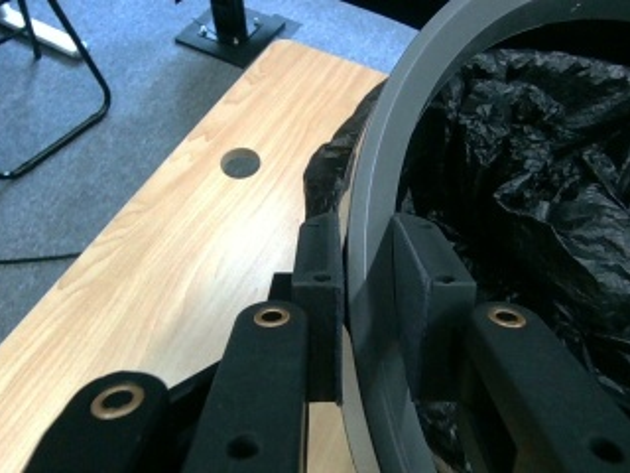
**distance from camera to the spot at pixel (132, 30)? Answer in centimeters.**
Approximately 162.8 centimeters.

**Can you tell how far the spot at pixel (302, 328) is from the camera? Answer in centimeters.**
Approximately 7.0 centimeters.

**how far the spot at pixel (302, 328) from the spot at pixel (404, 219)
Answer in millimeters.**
Approximately 41 millimeters.

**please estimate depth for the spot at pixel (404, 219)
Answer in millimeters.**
Approximately 99 millimeters.

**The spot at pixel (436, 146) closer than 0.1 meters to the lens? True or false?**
False.

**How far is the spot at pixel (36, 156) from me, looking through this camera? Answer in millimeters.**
Approximately 1293 millimeters.

